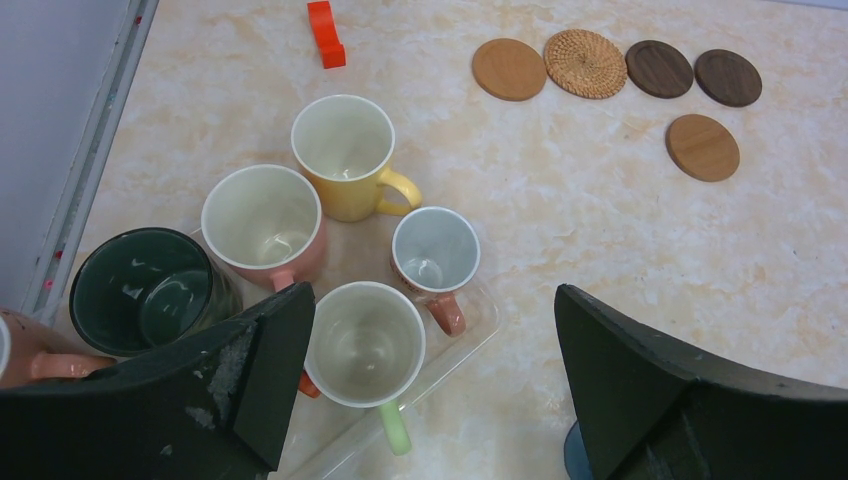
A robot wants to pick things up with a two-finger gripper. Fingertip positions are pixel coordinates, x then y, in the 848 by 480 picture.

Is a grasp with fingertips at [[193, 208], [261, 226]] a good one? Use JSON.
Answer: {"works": true}

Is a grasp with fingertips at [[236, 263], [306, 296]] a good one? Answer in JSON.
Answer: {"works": false, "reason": "finger_hits_object"}

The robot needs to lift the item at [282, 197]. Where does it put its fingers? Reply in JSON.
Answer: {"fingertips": [[236, 283], [323, 199]]}

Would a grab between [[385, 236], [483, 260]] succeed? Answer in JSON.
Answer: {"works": true}

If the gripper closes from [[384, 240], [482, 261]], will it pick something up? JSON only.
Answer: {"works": true}

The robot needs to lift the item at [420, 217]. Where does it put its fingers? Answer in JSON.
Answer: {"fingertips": [[377, 246], [486, 269]]}

